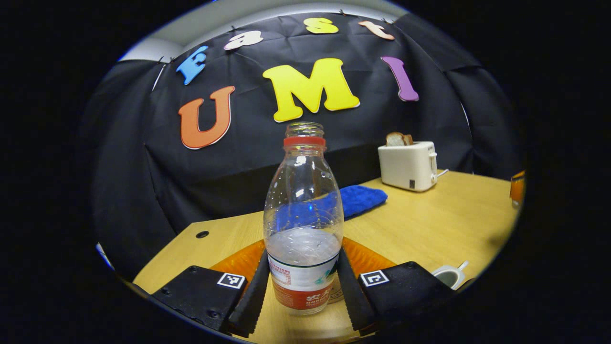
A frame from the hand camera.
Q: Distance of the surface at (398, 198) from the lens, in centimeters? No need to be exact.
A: ~36 cm
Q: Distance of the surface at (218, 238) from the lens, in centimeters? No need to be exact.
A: ~33 cm
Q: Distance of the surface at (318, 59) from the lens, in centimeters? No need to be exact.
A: ~45 cm
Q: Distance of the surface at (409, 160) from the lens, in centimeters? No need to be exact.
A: ~36 cm
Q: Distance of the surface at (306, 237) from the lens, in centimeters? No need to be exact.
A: ~8 cm
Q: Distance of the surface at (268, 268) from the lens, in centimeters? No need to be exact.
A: ~9 cm
